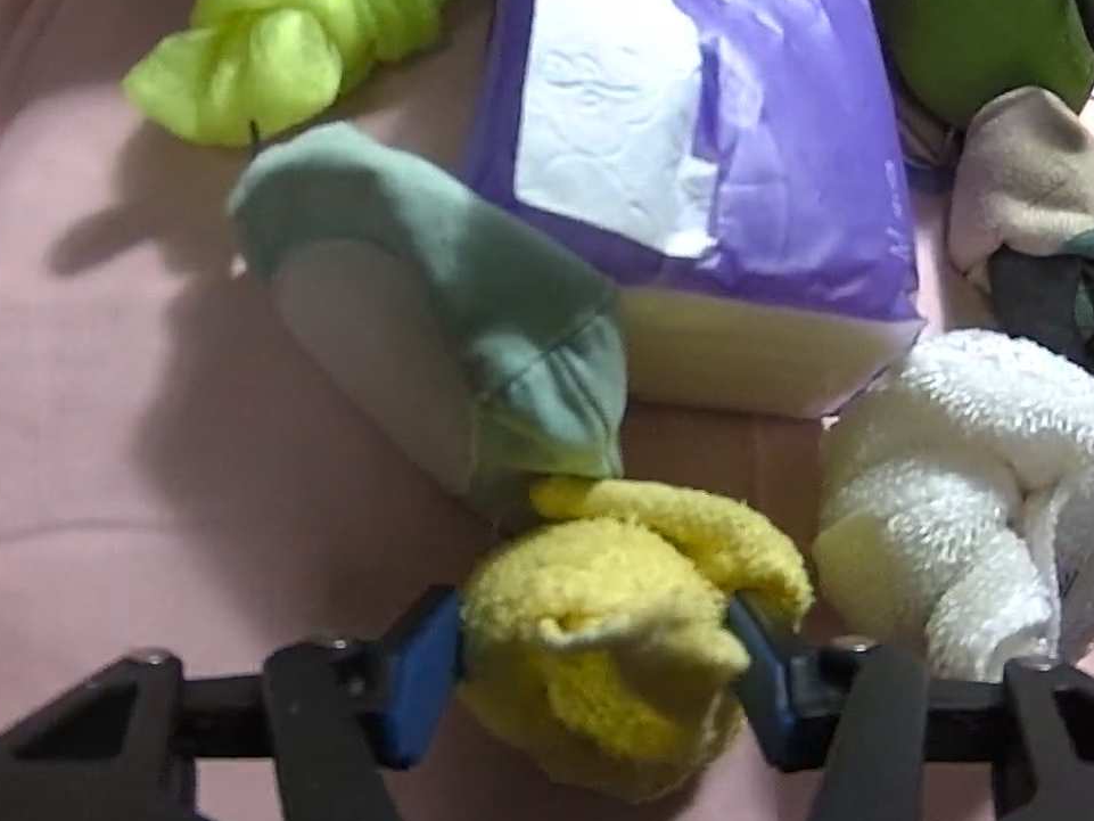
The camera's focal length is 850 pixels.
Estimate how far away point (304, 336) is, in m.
0.18
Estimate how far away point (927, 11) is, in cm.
23.6
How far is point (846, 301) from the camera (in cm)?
16.4
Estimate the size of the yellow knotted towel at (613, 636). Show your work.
Actual span ≈ 5.4 cm
Endpoints: (539, 765), (699, 491)
Apparent span = sqrt((699 - 539)^2 + (765 - 491)^2) = 317 px
